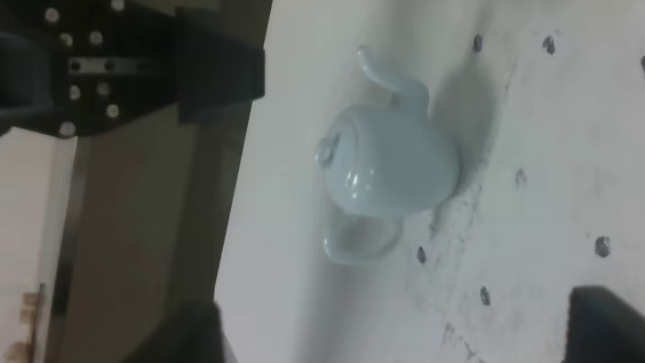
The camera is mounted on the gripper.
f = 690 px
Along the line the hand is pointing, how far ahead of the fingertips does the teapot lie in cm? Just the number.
24.3
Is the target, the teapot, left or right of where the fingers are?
right
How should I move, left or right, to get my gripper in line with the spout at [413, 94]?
right
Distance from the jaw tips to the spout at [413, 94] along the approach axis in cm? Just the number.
29.8
